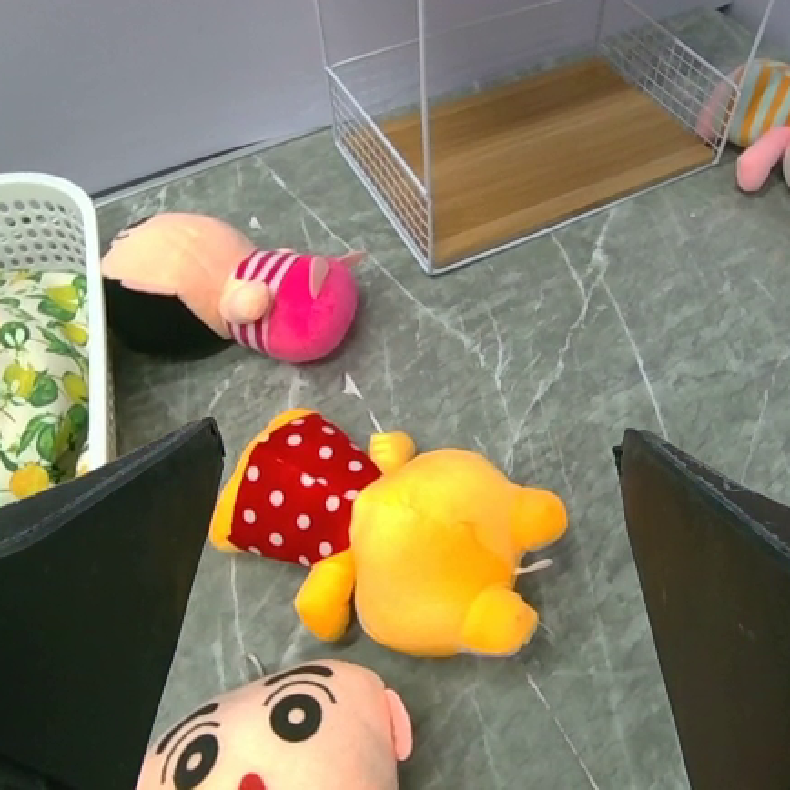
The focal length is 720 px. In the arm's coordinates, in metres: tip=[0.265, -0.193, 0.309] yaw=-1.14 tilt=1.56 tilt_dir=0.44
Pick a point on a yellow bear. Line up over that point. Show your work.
Yellow bear: pixel (443, 530)
Spot straight below the gripper: (430, 736)
Offset right in the image ≈ 0.005 m
Offset up in the image ≈ 0.078 m
Image right, in the arm's axes = (cos(yaw), sin(yaw)) = (cos(-1.14), sin(-1.14)) = (0.418, -0.909)
Image up, in the arm's axes = (-sin(yaw), cos(yaw)) = (0.909, 0.418)
Move = offset right × image right + offset up × image up = 0.005 × (0.418, -0.909) + 0.078 × (0.909, 0.418) = (0.073, 0.028) m
Target = tip + move = (0.265, -0.193) + (0.073, 0.028) = (0.338, -0.165) m
Length of the move = √(0.073² + 0.028²) = 0.078 m
Lined up to begin with (within 0.02 m)? 0.078 ≥ 0.02, so no
